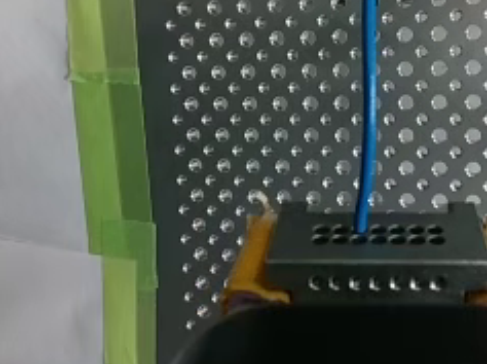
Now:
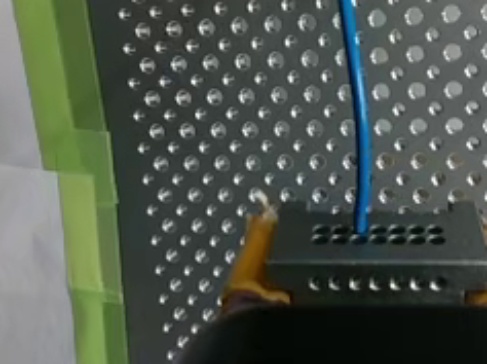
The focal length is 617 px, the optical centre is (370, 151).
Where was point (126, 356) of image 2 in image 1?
out of view
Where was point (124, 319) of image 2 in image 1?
out of view
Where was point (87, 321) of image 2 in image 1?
out of view
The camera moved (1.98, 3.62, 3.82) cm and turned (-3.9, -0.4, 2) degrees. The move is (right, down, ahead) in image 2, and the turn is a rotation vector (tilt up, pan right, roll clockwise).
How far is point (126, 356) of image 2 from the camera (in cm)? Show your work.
Same point in image 1: out of view, so can't triangulate
Estimated depth ≈ 42.0 cm
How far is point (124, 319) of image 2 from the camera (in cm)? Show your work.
Same point in image 1: out of view, so can't triangulate
Estimated depth ≈ 41.3 cm
